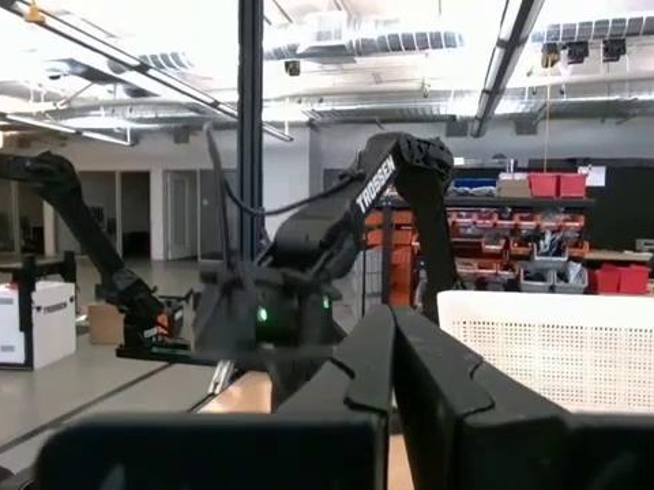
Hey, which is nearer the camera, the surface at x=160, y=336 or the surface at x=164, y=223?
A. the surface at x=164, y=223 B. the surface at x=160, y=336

B. the surface at x=160, y=336

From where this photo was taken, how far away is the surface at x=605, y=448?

0.1 feet

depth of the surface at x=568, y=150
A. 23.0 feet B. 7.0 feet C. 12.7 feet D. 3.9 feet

C. 12.7 feet

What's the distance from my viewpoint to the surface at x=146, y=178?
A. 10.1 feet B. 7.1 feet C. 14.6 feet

C. 14.6 feet

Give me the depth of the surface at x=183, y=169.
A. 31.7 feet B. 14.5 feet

B. 14.5 feet

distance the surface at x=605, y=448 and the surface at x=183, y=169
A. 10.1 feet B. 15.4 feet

B. 15.4 feet

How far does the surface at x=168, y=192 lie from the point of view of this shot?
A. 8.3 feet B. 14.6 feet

B. 14.6 feet

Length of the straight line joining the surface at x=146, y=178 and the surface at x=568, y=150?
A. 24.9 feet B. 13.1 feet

B. 13.1 feet

